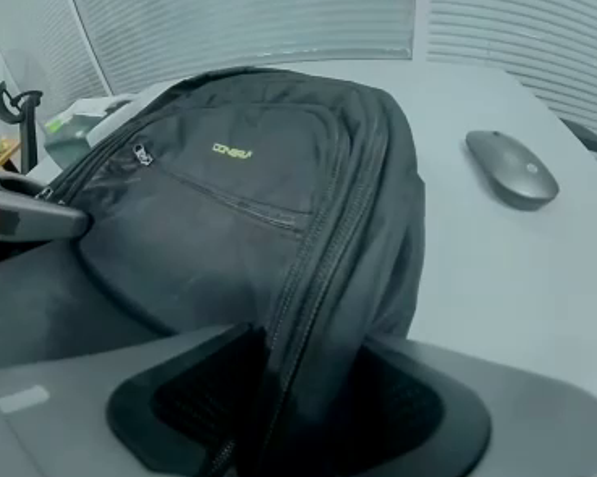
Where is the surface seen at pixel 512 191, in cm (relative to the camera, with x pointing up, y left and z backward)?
(3.0, -15.5, -14.1)

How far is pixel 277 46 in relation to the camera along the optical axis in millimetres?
489

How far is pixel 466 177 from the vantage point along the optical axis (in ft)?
0.58

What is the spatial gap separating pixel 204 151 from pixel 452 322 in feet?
0.65

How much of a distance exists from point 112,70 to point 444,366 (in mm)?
1146

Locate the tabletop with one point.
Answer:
(539, 290)

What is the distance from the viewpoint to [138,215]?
167 mm

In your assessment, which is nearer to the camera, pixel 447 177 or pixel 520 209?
pixel 520 209

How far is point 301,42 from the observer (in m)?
0.47

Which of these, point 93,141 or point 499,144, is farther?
point 93,141

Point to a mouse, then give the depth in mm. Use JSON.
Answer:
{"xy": [510, 167], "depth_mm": 149}

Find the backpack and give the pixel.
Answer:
(249,193)

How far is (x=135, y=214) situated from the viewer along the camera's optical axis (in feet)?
0.55

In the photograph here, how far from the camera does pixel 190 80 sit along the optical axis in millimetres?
210

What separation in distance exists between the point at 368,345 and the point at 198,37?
77.9 cm

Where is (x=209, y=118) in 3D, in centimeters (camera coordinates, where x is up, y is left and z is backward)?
(9.9, 7.5, -18.2)

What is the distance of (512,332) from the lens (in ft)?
0.34

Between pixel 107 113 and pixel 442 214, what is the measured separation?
1.128ft

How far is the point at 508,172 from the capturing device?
0.486 feet
